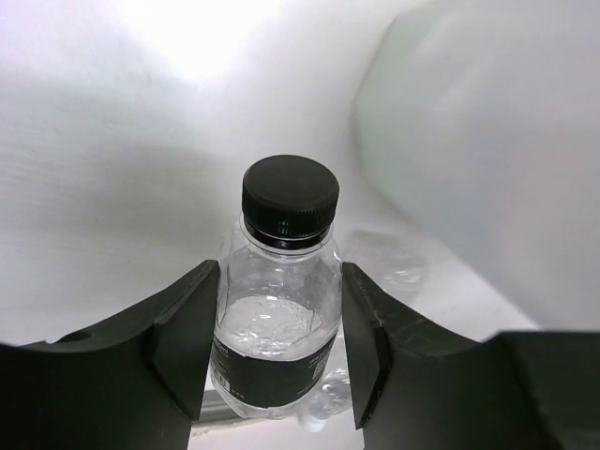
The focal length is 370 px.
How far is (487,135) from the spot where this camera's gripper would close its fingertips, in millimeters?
112

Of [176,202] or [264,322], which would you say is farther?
[176,202]

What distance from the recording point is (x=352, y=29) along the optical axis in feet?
0.778

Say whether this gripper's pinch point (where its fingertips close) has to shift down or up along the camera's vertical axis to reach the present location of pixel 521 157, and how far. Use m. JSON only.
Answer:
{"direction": "up", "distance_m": 0.046}

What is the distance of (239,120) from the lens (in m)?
0.236

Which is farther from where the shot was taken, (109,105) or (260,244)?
(109,105)

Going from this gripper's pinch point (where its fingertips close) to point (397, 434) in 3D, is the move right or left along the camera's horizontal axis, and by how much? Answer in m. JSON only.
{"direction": "right", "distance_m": 0.027}

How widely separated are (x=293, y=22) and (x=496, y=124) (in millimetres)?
133

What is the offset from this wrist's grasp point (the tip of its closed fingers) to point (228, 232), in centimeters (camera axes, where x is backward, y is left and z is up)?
(-12.3, 4.2, 1.4)

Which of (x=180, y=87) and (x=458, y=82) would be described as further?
(x=180, y=87)

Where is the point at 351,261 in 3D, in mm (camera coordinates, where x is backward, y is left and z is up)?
(-341, -54, -30)

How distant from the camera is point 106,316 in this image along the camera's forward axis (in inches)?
10.40

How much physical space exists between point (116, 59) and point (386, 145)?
164 millimetres

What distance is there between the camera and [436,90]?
196 millimetres

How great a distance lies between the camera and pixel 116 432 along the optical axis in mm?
72

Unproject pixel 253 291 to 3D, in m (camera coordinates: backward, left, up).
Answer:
(-0.129, 0.014, -0.022)

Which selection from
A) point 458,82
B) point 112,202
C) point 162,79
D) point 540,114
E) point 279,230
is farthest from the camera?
point 112,202

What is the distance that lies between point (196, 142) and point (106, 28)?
0.245 ft

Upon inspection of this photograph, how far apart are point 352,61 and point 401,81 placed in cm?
4.3

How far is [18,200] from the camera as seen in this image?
0.205 meters

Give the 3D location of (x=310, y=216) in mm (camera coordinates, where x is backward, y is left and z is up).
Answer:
(-111, -5, 4)

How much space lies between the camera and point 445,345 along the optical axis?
67 millimetres

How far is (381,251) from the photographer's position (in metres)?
0.353

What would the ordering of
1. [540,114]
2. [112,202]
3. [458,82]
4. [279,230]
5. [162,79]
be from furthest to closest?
[112,202], [162,79], [458,82], [540,114], [279,230]

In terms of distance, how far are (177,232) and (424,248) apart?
0.822ft

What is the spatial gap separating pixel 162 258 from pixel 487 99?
21.9cm

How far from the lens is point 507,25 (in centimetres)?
16.3
